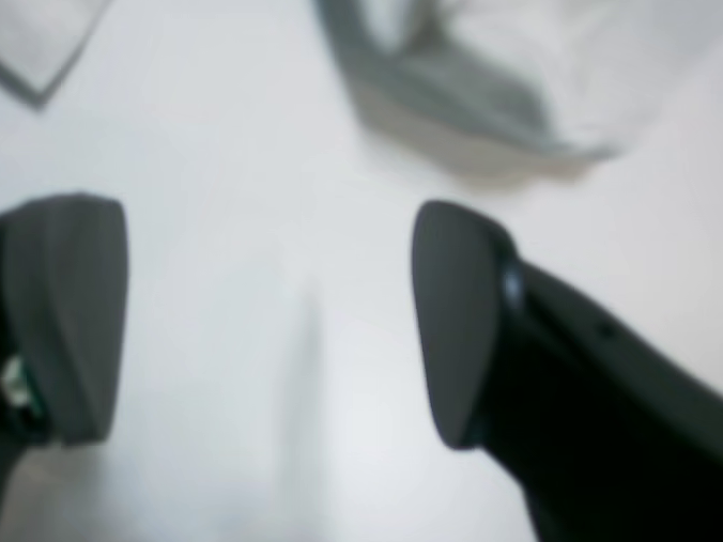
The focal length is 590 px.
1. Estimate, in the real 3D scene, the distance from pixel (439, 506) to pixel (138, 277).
Around 14.6 centimetres.
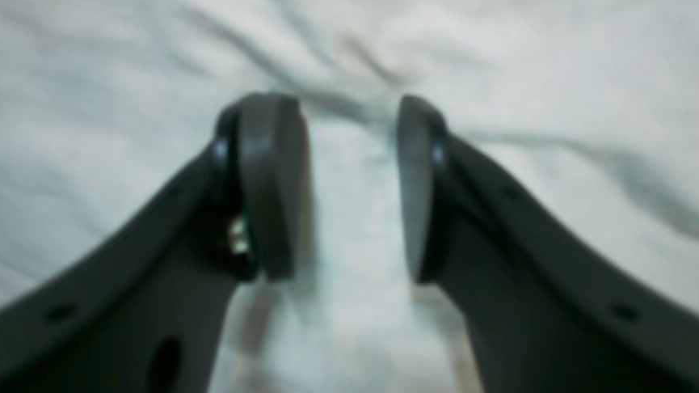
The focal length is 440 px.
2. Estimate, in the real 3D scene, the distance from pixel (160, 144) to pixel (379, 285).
Around 7.6 centimetres.
